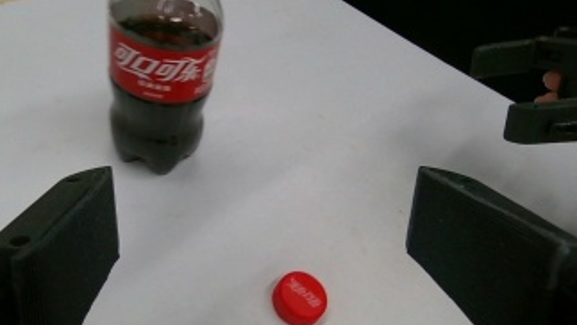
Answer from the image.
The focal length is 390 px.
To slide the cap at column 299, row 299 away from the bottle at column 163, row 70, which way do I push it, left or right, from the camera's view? Right
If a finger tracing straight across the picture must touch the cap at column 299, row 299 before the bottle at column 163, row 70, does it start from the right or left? Right
